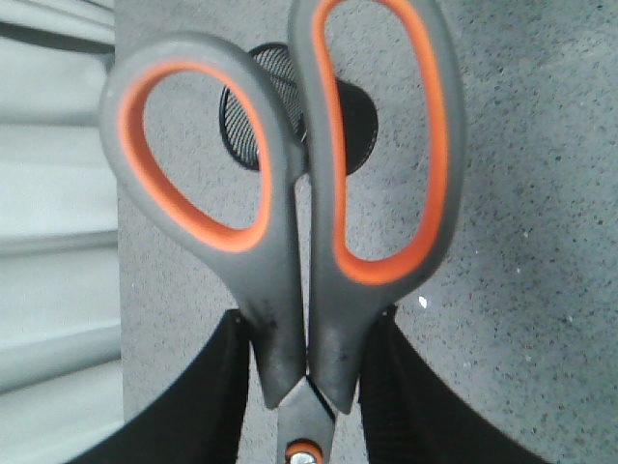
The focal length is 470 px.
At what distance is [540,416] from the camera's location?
0.31 metres

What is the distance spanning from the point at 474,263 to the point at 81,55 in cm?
53.8

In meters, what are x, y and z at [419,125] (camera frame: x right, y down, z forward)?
(0.085, -0.067, 0.367)

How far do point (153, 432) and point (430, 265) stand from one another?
7.0cm

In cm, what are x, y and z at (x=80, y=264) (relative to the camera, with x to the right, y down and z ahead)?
(-26.3, 5.9, 55.2)

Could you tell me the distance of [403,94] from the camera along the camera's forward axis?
1.235ft

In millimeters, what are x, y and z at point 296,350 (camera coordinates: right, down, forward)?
(-3, 33, 114)

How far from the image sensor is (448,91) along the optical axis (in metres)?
0.10

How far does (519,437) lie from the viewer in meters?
0.32

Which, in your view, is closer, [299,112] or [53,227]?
[299,112]

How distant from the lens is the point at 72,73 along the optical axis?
0.60 metres

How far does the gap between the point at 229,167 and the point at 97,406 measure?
310 millimetres

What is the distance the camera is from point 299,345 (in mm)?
114

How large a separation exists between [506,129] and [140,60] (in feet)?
0.95

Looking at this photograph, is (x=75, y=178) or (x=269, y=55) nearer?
(x=269, y=55)

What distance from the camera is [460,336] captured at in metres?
0.34

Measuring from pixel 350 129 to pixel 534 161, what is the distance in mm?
131

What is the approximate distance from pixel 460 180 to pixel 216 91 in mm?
428

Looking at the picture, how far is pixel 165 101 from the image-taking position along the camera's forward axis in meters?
0.54

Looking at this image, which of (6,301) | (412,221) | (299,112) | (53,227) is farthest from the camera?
(53,227)

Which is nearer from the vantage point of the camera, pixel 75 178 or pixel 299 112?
pixel 299 112

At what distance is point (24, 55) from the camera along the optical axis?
0.55m

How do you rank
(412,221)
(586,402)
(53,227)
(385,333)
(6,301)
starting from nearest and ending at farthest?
(385,333) < (586,402) < (412,221) < (6,301) < (53,227)
